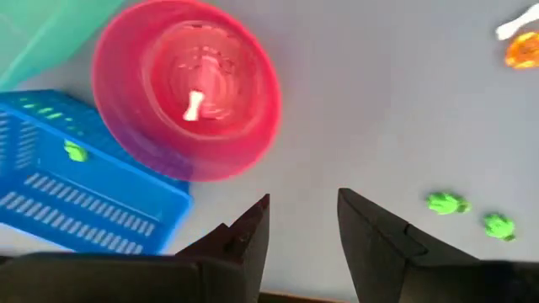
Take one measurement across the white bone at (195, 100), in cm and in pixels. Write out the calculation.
Real size ≈ 2.5 cm
Edge pixels: (190, 120), (198, 90)
Apparent size = √((198 − 190)² + (120 − 90)²) = 31 px
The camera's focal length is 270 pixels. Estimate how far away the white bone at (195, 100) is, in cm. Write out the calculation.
Depth = focal length × real size / apparent size = 270 × 2.5 / 31 = 21.8 cm
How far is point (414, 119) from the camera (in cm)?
21.7
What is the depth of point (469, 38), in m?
0.186
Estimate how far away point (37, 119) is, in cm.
16.9
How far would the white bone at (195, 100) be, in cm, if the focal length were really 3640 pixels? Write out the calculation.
Depth = focal length × real size / apparent size = 3640 × 2.5 / 31 = 293.5 cm
